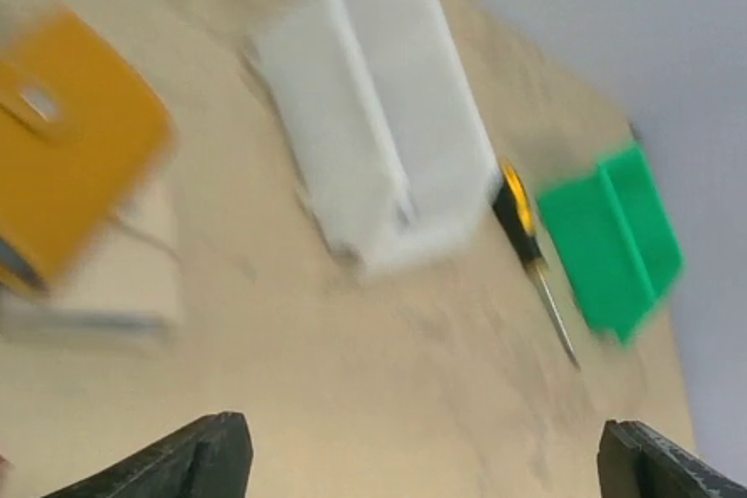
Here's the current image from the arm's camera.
**Question:** Align with the mustard-yellow wallet near (22,140): left or right?
**Answer:** left

**Question:** Looking down the gripper's axis, how far ahead of the tips is the mustard-yellow wallet near (22,140)?
**Answer:** 15.3 cm

